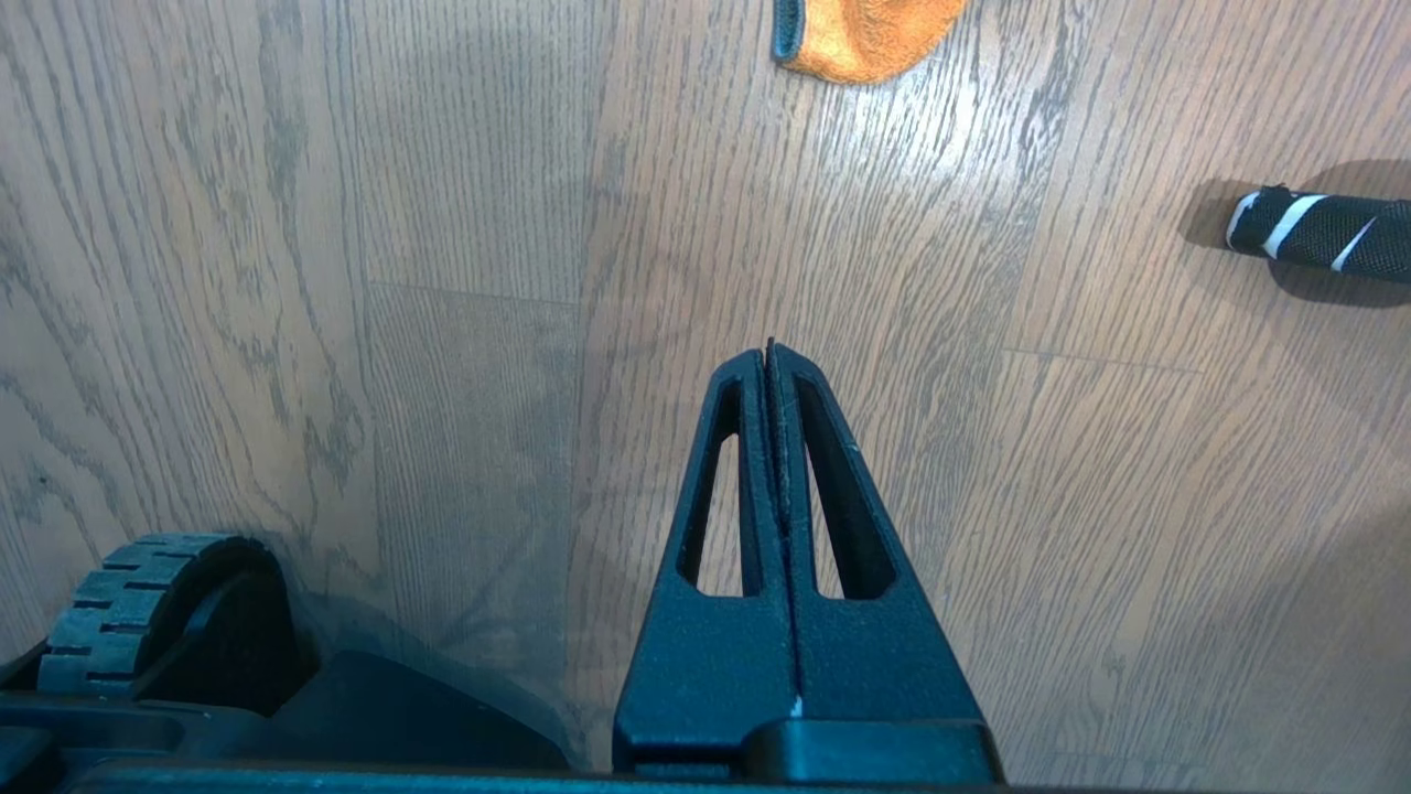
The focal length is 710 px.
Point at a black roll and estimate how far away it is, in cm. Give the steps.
Position in the image: (1317, 232)
Edge pixels: (1316, 268), (1325, 194)
Apparent size = √((1325 − 1316)² + (268 − 194)²) = 75 px
True size ≈ 3.6 cm
Distance from the camera = focal length × true size ÷ apparent size = 710 × 3.6 ÷ 75 = 34.1 cm
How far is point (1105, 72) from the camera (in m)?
0.375
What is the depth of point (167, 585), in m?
0.394
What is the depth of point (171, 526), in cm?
48.7
